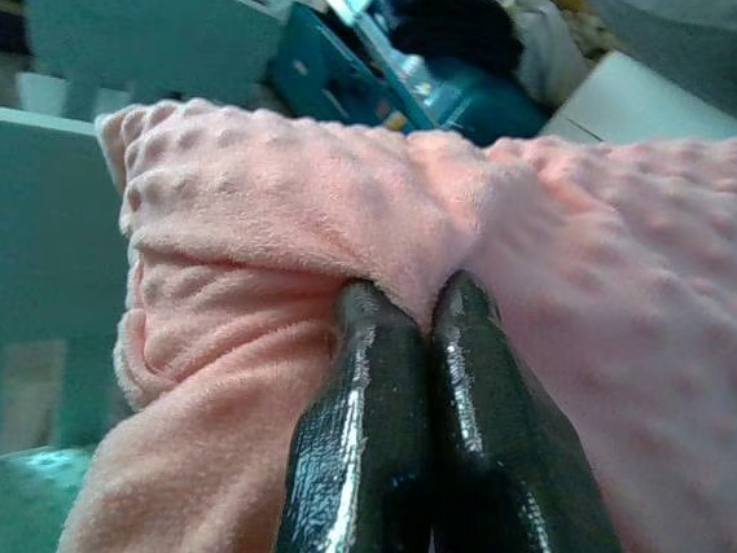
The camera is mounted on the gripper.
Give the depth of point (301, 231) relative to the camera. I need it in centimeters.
11.2 centimeters

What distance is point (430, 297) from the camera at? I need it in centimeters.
9.1 centimeters

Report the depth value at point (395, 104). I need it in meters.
0.867 meters

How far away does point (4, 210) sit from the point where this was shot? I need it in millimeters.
387 millimeters

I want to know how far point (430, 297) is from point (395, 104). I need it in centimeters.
83.0 centimeters

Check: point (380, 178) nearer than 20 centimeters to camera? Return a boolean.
true

